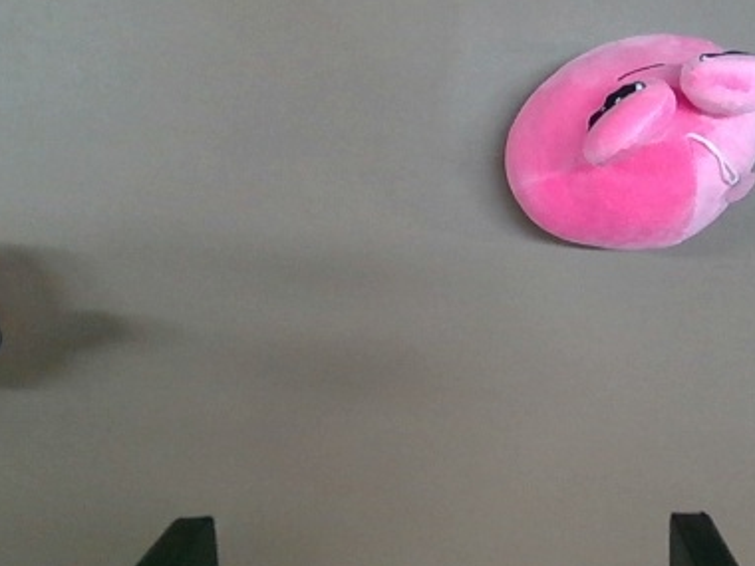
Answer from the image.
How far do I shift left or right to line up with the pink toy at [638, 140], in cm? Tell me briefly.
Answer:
From here, 9.8 cm to the right.
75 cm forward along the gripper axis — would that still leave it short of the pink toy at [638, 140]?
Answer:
Nope.
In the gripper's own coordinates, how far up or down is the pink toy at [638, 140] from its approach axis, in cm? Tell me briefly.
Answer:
You'd move 8.9 cm up.
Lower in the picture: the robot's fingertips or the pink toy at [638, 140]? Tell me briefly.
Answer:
In the picture, the robot's fingertips appear lower than the pink toy at [638, 140].
